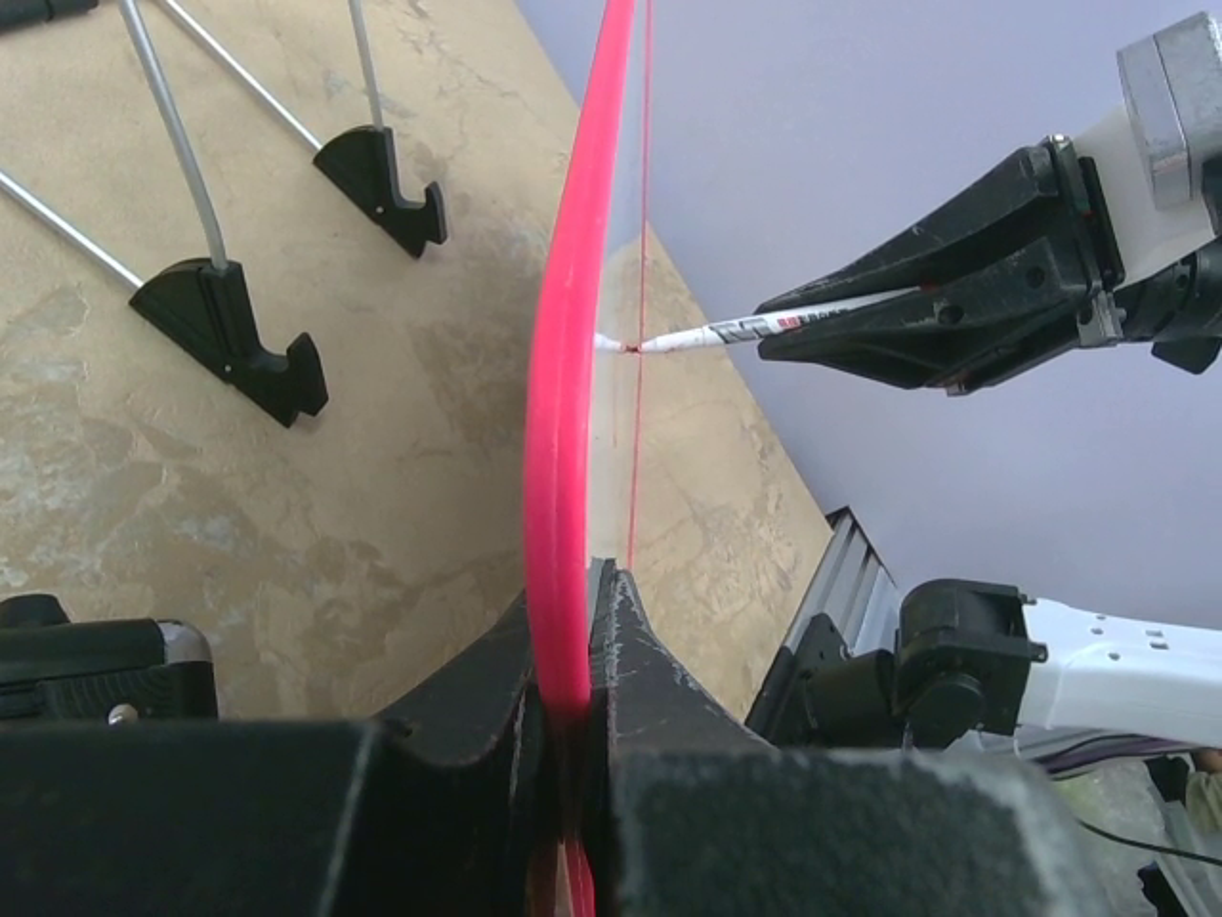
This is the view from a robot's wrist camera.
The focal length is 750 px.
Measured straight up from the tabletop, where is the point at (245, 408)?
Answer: It's 0.0 in up.
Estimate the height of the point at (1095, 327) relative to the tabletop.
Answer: It's 10.3 in up.
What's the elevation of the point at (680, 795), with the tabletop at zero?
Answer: Its height is 8.9 in.
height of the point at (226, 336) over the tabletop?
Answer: It's 0.7 in up.
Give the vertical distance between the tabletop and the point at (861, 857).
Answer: It's 9.2 in up.
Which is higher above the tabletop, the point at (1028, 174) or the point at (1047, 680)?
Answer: It's the point at (1028, 174).
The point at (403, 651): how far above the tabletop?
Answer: It's 0.0 in up.
